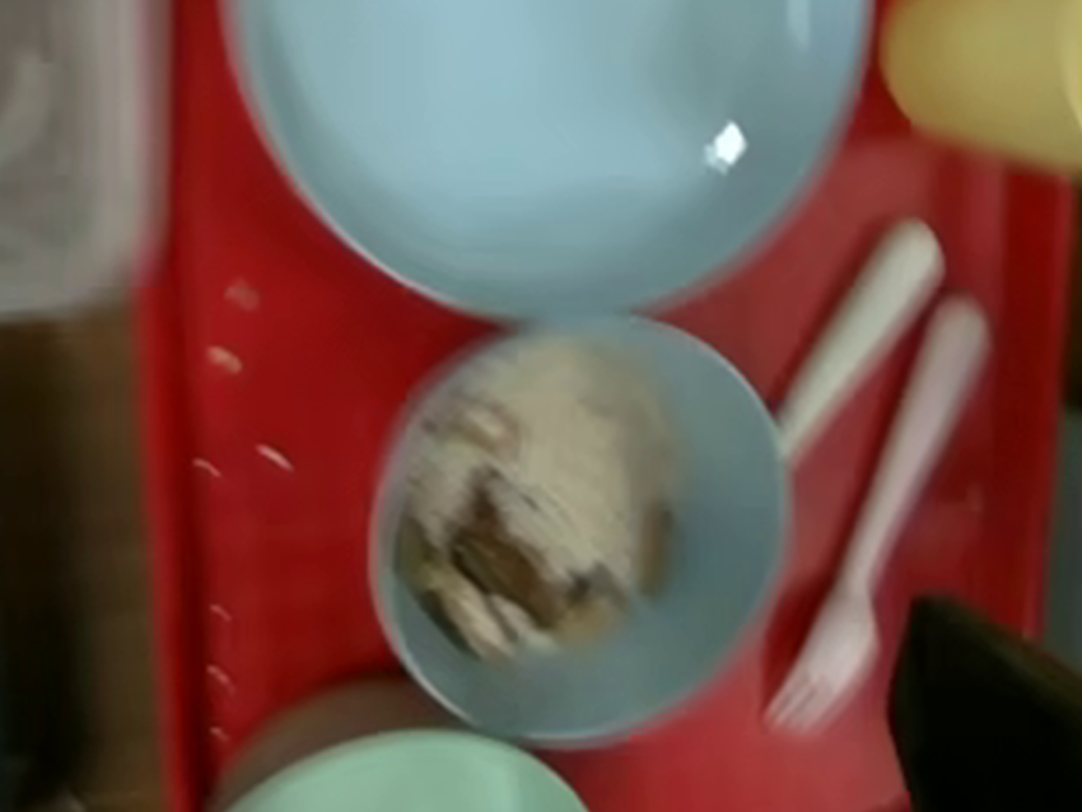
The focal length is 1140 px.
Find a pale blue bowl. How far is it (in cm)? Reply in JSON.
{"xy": [572, 698], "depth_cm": 32.3}
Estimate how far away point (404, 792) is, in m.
0.35
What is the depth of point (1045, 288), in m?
0.38
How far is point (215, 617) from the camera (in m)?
0.33
